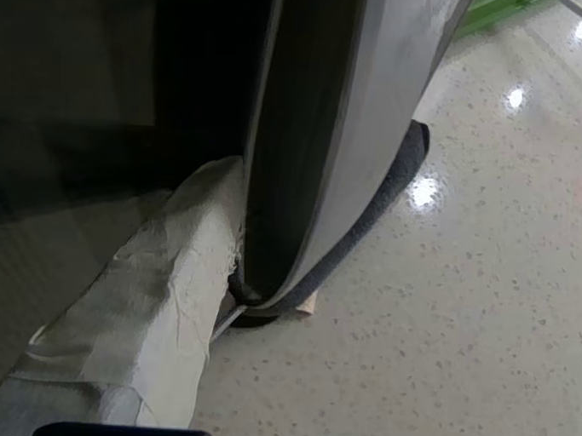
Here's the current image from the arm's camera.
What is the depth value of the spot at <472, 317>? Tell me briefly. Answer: Its depth is about 31.2cm.
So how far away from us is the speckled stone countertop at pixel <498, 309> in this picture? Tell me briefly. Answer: The speckled stone countertop at pixel <498, 309> sits about 31.7cm away.
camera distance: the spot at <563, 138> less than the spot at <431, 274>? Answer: no
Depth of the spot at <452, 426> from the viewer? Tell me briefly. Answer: About 27.9cm.
